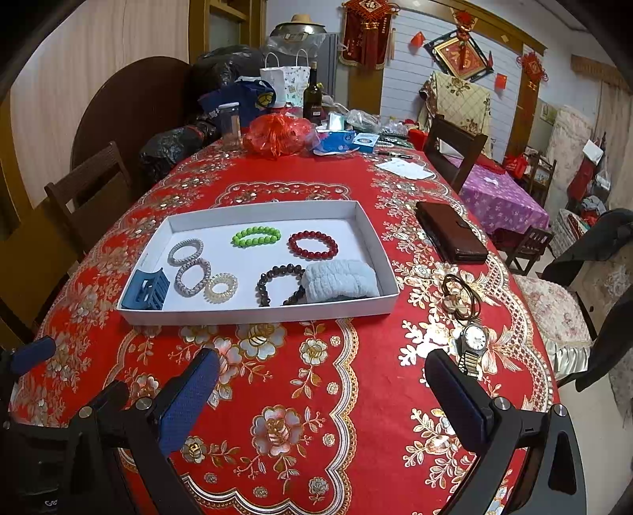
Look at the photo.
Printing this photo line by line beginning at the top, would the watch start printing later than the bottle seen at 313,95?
Yes

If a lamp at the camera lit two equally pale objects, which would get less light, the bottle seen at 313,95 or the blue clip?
The bottle

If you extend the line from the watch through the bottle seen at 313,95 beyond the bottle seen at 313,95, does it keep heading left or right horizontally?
Left

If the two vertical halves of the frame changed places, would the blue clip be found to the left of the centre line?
No

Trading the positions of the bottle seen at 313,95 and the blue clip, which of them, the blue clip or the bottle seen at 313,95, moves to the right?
The blue clip

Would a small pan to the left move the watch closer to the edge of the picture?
Yes

